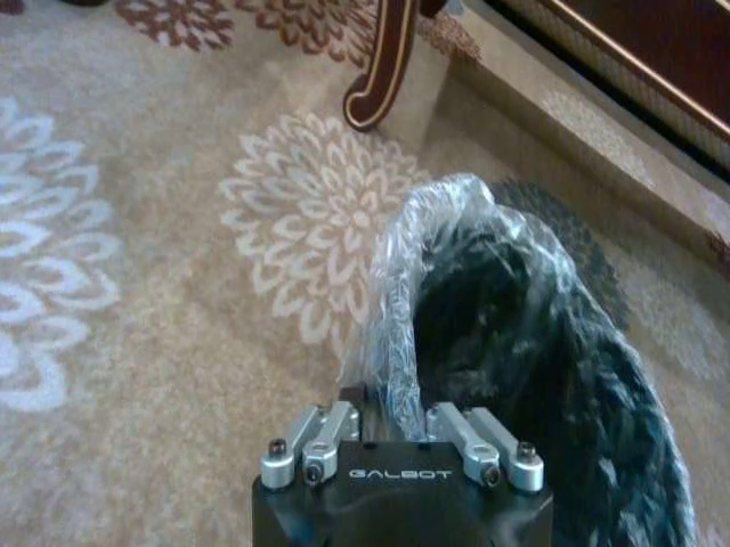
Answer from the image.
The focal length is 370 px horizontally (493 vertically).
> From the camera, how far is pixel (x=135, y=33)?
(1) 37.9cm
(2) 12.7cm
(3) 22.0cm
(4) 65.4cm
(4) 65.4cm
> Using depth, how far is pixel (x=704, y=291) from pixel (x=638, y=254)?
(1) 22.4cm
(2) 11.2cm
(1) 22.4cm
> Give the depth of pixel (x=469, y=65) relative to the camera.
(1) 116.8cm
(2) 63.5cm
(3) 214.8cm
(1) 116.8cm
> Relative to the camera, is pixel (x=704, y=291) farther off than pixel (x=144, y=472)?
(1) Yes
(2) No
(1) Yes
> how far is pixel (x=144, y=472) from pixel (x=469, y=65) in real life
(1) 383.9cm
(2) 173.7cm
(3) 116.8cm
(4) 258.2cm
(3) 116.8cm
> Pixel (x=155, y=204) is how far from the camera?
(1) 31.3cm
(2) 79.5cm
(3) 19.6cm
(4) 49.9cm
(4) 49.9cm
> Please estimate how far pixel (x=86, y=501) lies from pixel (x=135, y=33).
(1) 60.6cm
(2) 27.8cm
(1) 60.6cm
